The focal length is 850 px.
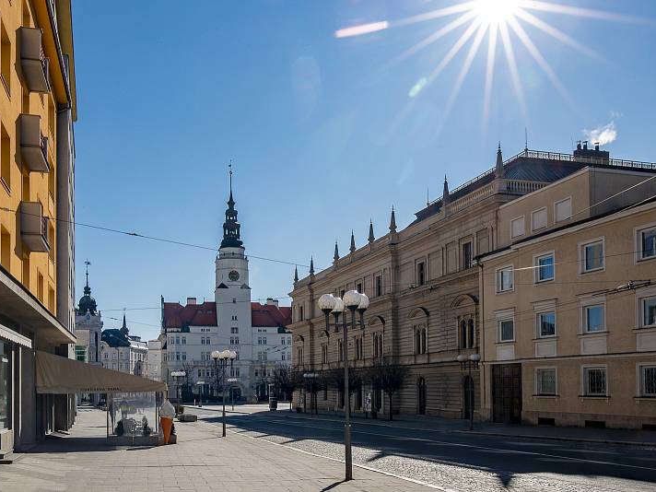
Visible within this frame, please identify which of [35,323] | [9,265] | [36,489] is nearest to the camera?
[36,489]

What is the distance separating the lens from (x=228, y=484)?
1659 centimetres

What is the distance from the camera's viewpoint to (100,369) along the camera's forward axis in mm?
28746

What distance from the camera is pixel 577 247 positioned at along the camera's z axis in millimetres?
37616

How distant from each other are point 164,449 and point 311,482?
37.1ft

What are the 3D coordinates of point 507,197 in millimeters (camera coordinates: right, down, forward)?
(10275, -2773, 48411)

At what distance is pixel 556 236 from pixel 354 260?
37.0 m

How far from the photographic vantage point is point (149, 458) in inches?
914

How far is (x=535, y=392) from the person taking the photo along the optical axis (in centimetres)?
4070

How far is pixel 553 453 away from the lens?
81.9 ft

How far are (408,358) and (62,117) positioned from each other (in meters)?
35.8

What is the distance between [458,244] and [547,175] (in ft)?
23.2

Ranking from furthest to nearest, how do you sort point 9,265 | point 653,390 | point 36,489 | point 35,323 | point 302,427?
point 302,427 > point 653,390 > point 35,323 > point 9,265 > point 36,489

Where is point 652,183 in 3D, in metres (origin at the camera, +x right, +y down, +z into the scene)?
(15.56, -2.98, 40.36)

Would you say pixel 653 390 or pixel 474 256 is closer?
pixel 653 390

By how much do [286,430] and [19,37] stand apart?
27.6 metres

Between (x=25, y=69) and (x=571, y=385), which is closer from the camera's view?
(x=25, y=69)

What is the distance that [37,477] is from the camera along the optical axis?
56.6ft

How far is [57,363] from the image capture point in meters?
27.9

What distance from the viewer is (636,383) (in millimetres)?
33815

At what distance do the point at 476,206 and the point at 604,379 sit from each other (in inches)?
657

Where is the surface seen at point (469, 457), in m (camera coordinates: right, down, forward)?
(4.03, 6.03, 24.10)

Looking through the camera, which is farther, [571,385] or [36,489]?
[571,385]
